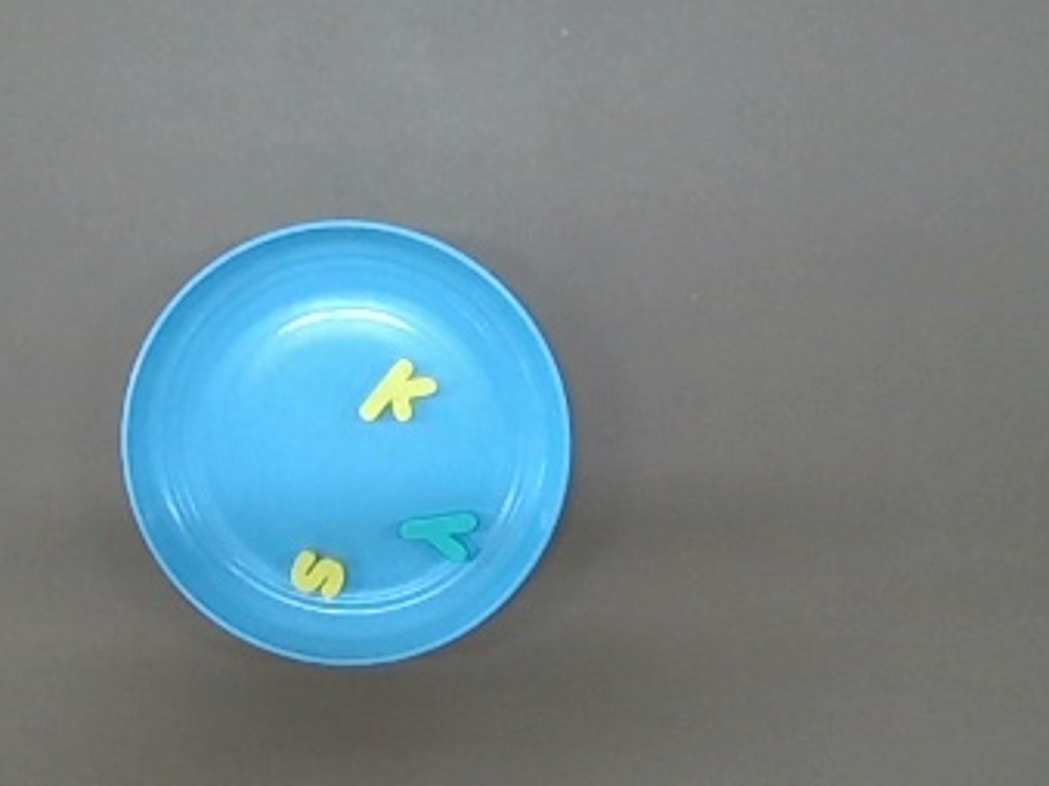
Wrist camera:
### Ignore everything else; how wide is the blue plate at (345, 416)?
7.7 inches

